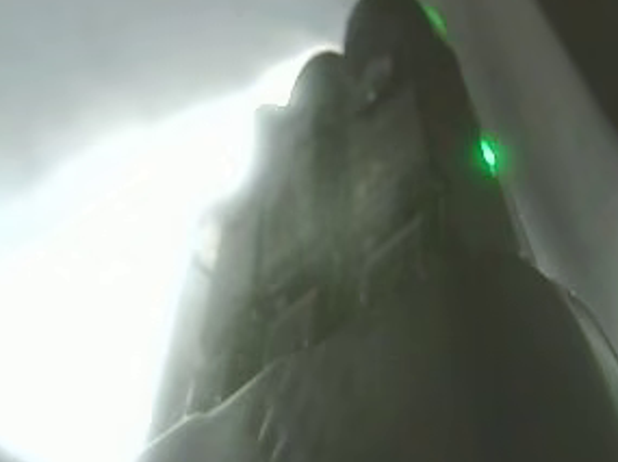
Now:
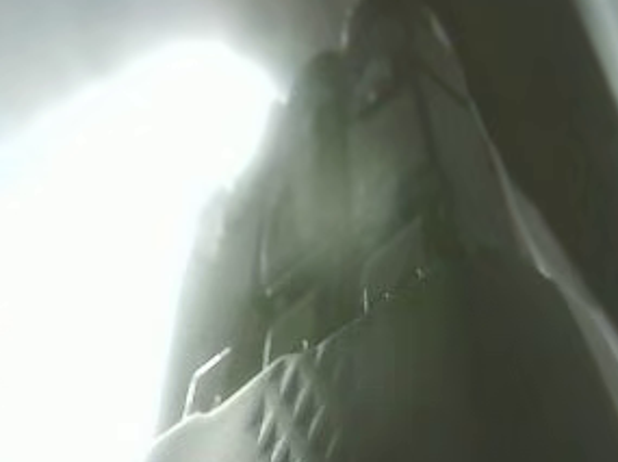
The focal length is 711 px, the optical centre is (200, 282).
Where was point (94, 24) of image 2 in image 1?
[207, 11]
